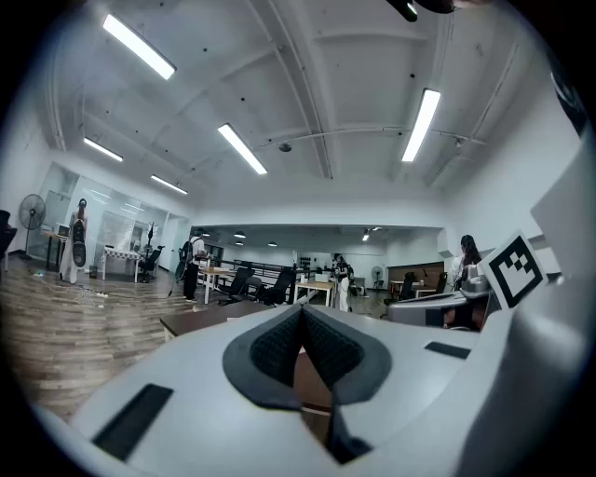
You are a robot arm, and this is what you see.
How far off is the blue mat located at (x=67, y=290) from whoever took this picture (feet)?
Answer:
not in this picture
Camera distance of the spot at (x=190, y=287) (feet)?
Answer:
8.6
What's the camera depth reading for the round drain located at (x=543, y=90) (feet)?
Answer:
no round drain visible
